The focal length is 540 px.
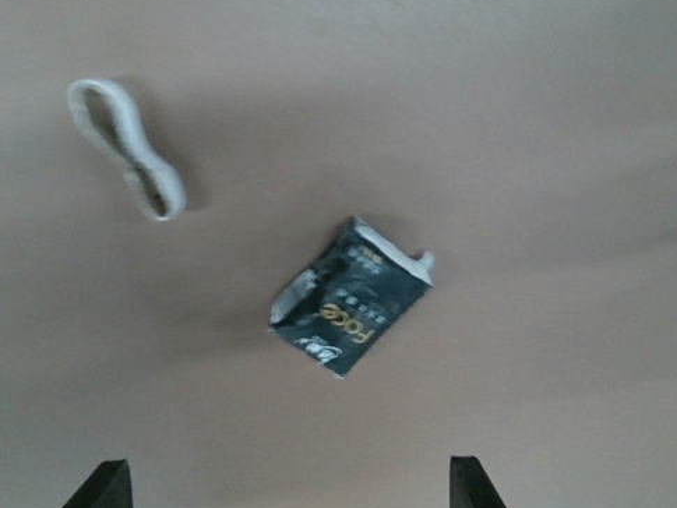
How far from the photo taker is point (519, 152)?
0.928 ft

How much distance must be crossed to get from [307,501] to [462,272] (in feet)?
0.63

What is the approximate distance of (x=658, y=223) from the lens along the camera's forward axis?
11.74 inches

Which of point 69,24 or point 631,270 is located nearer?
point 69,24

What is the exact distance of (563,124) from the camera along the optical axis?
0.28 meters

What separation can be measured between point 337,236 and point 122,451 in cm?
20.3

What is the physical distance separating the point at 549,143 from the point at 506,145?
2.2 centimetres

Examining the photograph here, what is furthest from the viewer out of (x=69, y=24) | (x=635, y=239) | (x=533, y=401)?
(x=533, y=401)

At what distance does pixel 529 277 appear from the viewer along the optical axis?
30.9cm

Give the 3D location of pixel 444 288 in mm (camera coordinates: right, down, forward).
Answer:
(61, 20, 311)

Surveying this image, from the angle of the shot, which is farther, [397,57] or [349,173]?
[349,173]

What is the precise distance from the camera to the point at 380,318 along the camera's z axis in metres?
0.29

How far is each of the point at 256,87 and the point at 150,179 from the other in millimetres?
72

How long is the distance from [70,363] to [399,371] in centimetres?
20.0

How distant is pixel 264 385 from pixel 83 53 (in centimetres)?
20.7

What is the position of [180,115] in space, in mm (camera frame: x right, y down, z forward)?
(-79, -70, 272)

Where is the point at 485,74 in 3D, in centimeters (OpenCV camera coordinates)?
(7.2, -8.8, 26.8)

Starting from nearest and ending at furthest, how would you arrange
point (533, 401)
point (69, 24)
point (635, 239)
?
1. point (69, 24)
2. point (635, 239)
3. point (533, 401)

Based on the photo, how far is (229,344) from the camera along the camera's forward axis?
1.047ft

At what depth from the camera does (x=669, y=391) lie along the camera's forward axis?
0.34 meters

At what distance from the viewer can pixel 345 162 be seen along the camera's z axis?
28.3 cm

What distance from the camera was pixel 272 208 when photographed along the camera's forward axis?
29.1 cm

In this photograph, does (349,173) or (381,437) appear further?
(381,437)
